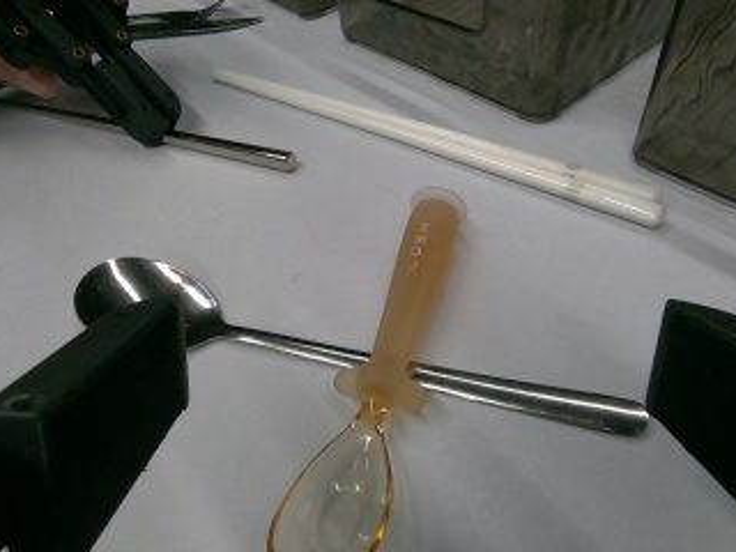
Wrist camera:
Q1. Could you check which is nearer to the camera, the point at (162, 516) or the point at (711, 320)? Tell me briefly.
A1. Going with the point at (711, 320).

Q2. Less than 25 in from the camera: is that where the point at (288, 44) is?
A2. yes

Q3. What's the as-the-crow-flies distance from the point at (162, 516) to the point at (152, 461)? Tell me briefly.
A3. Straight line: 0.7 in.

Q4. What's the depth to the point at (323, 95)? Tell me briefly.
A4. Around 10.4 in.

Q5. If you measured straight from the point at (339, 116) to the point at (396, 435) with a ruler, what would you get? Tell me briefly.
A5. roughly 6.4 in

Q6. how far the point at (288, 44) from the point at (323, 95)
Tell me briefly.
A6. About 2.7 in.

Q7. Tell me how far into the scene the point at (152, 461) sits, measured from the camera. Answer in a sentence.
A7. I'd estimate 5.8 in.

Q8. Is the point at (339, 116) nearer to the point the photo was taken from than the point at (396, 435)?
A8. no

